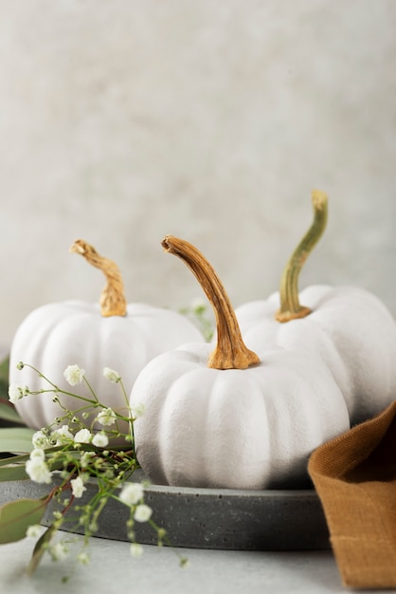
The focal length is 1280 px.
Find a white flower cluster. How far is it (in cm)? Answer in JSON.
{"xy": [84, 457], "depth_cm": 48.9}
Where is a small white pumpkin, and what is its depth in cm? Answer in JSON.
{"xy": [231, 405], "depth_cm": 51.2}
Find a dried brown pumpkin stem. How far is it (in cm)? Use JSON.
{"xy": [221, 306], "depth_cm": 54.5}
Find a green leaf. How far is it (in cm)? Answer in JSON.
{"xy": [41, 548], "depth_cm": 48.1}
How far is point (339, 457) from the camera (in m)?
0.523
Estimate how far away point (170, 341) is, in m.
0.625
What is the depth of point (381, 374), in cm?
60.1
